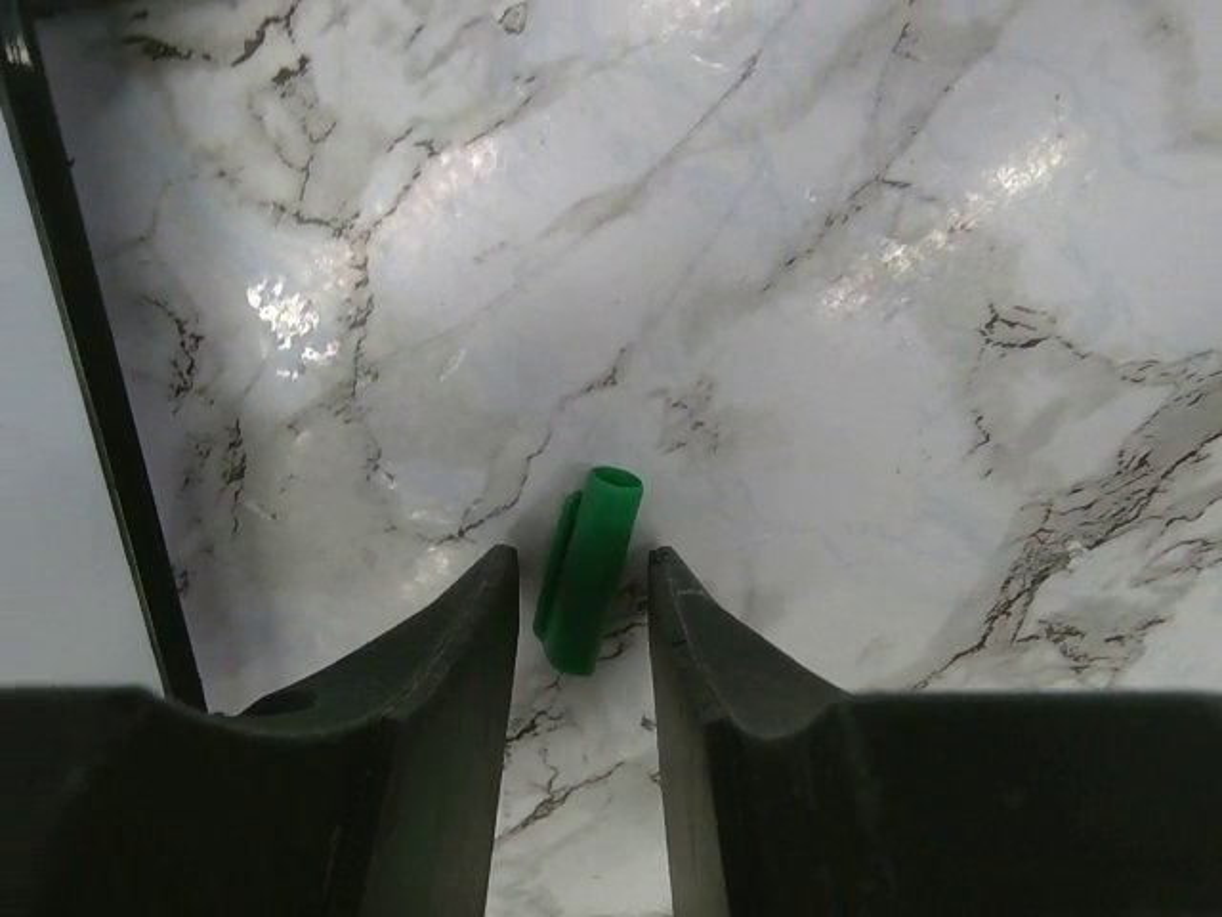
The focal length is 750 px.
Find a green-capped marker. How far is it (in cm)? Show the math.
Location: (596, 524)
Edge pixels: (548, 559), (620, 578)
Size in the image = √((620 - 548)² + (578 - 559)²) = 74 px
Real size ≈ 1.5 cm
Depth = focal length · real size / size in the image = 750 · 1.5 / 74 = 15.2 cm
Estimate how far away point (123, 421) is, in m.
0.115
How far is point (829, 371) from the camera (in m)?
0.139
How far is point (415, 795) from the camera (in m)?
0.073
